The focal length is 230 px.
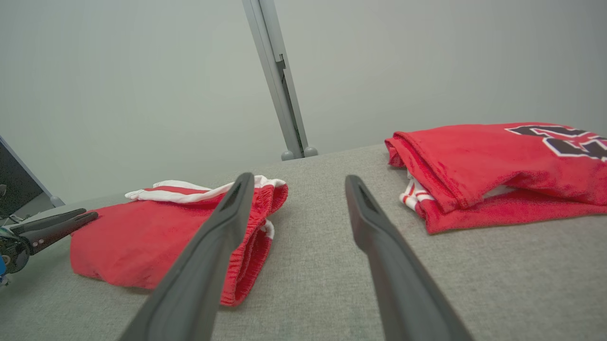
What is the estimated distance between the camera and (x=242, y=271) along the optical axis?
181 millimetres

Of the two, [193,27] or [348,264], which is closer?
[348,264]

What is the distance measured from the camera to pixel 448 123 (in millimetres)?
615

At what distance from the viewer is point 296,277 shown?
18.8 centimetres

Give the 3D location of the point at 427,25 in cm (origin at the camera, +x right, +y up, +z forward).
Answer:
(27.6, 31.2, 50.5)

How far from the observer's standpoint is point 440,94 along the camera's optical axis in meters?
0.58

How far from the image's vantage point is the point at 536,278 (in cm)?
14.7

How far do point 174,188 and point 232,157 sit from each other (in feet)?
1.27

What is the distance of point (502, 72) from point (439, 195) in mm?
559

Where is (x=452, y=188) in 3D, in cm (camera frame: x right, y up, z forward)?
(12.8, -1.9, 19.6)

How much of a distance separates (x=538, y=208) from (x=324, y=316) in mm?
194

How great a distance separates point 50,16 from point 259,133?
59.8 centimetres

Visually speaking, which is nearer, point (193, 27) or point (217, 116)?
point (193, 27)

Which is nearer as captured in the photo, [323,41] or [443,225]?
[443,225]

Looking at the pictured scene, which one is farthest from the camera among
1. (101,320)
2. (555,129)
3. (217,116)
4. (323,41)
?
(217,116)

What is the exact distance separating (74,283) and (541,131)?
0.54 meters

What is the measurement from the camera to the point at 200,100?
633 millimetres

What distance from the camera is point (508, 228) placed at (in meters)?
0.18

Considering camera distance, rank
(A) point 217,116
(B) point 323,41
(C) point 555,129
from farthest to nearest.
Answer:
(A) point 217,116
(B) point 323,41
(C) point 555,129

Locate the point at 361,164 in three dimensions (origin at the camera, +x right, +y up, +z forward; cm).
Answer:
(8.2, 0.3, 32.2)

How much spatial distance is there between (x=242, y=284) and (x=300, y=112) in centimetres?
51.3

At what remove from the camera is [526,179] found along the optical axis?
0.18 m

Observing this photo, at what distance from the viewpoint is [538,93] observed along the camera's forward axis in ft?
1.82
